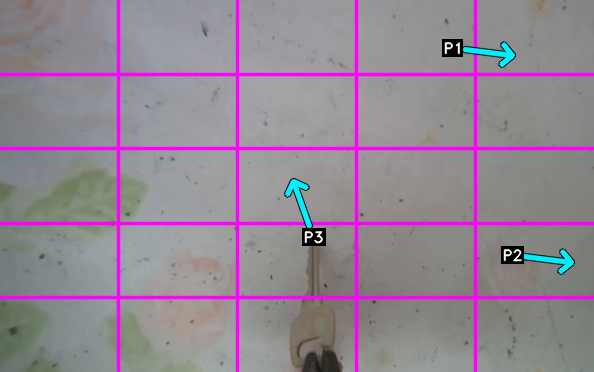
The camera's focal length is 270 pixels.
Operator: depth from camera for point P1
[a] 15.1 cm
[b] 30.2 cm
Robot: a
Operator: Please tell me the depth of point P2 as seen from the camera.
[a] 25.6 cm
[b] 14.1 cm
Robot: b
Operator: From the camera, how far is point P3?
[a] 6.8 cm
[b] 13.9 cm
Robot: b
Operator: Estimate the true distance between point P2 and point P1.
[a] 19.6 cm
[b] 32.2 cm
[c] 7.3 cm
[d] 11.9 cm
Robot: d
